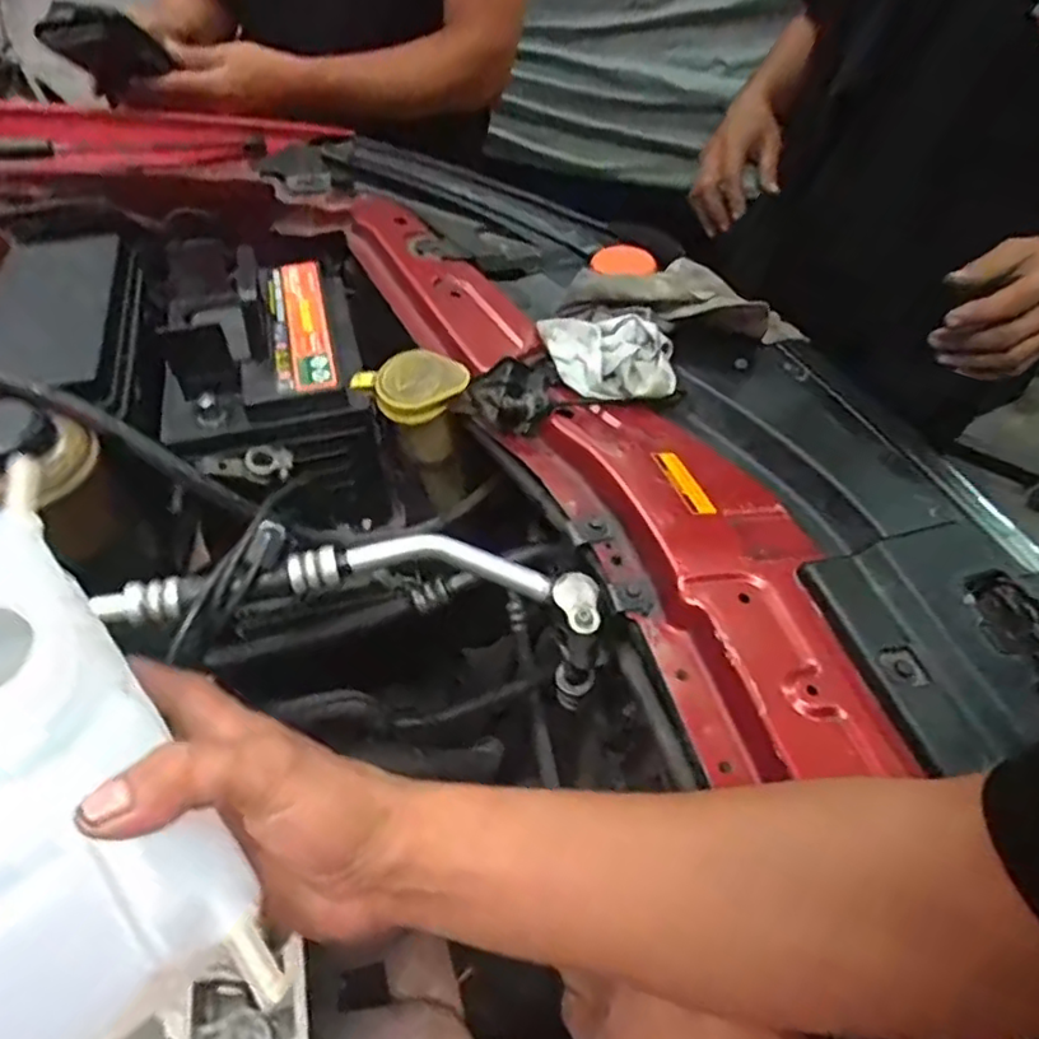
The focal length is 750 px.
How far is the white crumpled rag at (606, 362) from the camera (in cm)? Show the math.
Edge pixels: (549, 355), (673, 346)
True size ≈ 10.5 cm
Apparent size = √((673 - 549)² + (355 - 346)²) = 124 px
Distance from the camera = focal length · true size / apparent size = 750 · 10.5 / 124 = 63.5 cm
